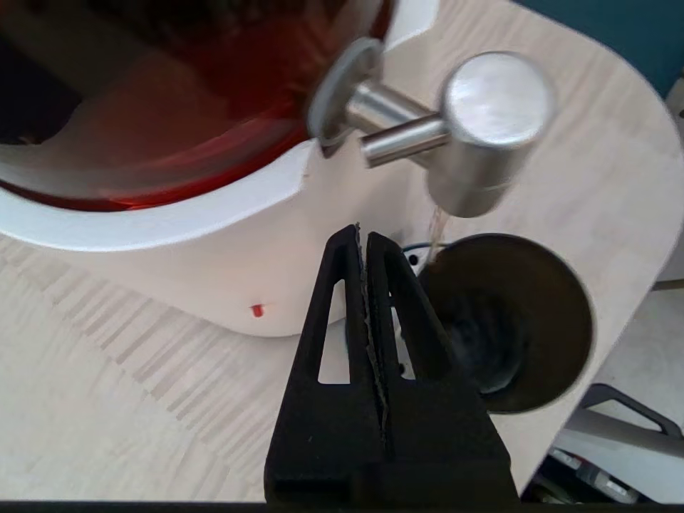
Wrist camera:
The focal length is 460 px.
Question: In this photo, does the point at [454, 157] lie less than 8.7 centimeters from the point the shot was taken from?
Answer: no

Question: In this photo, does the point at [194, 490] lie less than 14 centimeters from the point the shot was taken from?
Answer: no

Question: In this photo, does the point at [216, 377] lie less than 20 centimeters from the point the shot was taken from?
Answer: no

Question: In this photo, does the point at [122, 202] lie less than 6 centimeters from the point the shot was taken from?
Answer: no

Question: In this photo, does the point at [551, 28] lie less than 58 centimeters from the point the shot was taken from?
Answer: yes

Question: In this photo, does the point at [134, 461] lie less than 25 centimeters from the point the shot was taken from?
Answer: no

